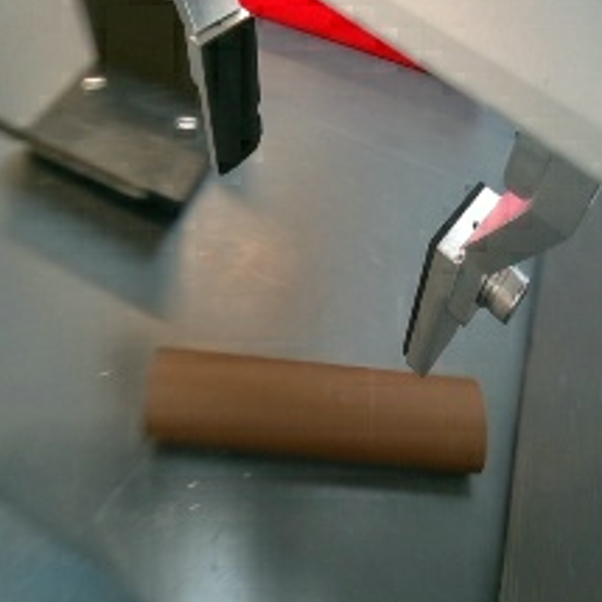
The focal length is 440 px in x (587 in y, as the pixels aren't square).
Query: What's the camera's distance to the point at (116, 110)? Answer in cm. Round it.
Result: 30 cm.
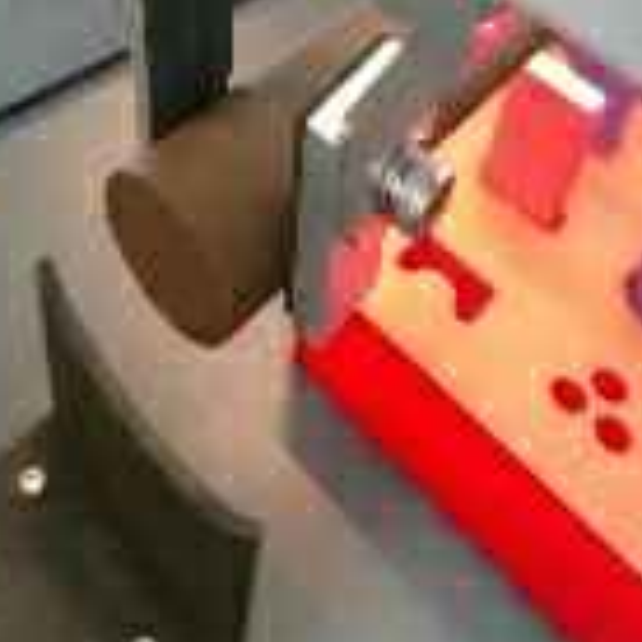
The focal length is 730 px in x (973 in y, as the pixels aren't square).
Query: What's the camera's distance to the point at (569, 565)? Answer in cm. Round it.
Result: 30 cm.
